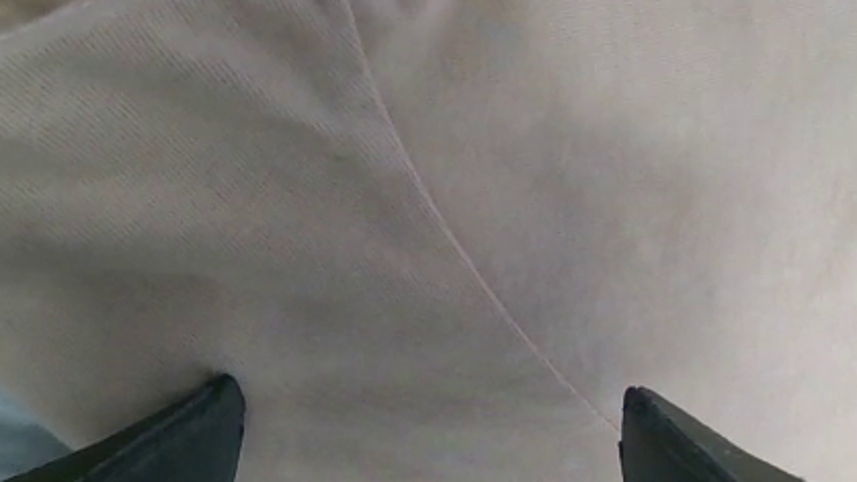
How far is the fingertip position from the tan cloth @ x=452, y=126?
Roughly 50 mm.
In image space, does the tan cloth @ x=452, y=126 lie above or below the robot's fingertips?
Above.
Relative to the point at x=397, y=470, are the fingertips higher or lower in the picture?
Higher.
